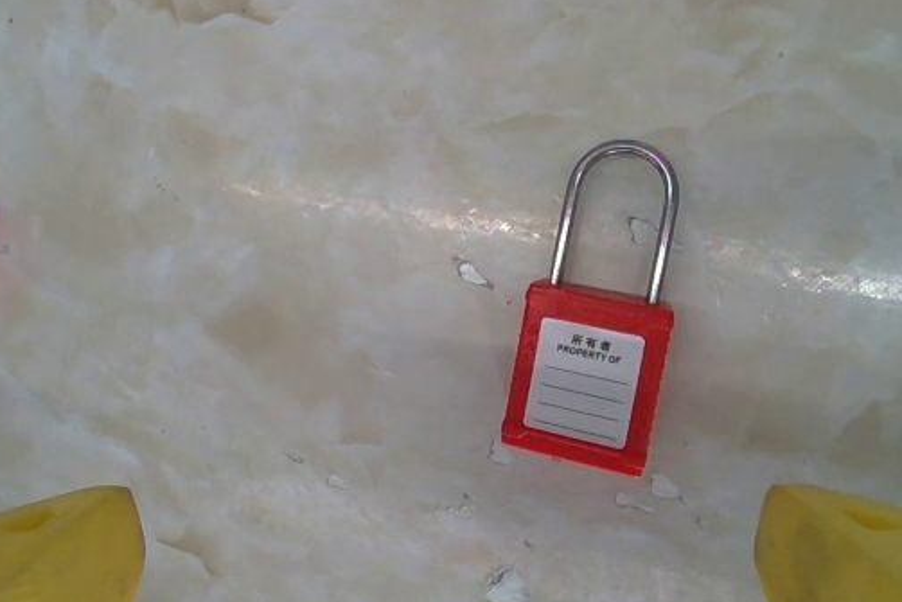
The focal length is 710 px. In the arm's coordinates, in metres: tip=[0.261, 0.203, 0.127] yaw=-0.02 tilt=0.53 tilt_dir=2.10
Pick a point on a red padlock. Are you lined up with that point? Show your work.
Red padlock: pixel (588, 380)
Where the gripper would land: (554, 386)
Offset right in the image ≈ 0.009 m
Offset up in the image ≈ 0.002 m
Image right, in the arm's axes = (cos(yaw), sin(yaw)) = (cos(-0.02), sin(-0.02)) = (1.000, -0.020)
Image up, in the arm's axes = (-sin(yaw), cos(yaw)) = (0.020, 1.000)
Move = offset right * image right + offset up * image up = 0.009 * (1.000, -0.020) + 0.002 * (0.020, 1.000) = (0.009, 0.002) m
New position = tip + move = (0.261, 0.203) + (0.009, 0.002) = (0.270, 0.205) m
Length of the move = sqrt(0.009^2 + 0.002^2) = 0.009 m
Lined up (within 0.02 m)? 0.009 < 0.02, so yes
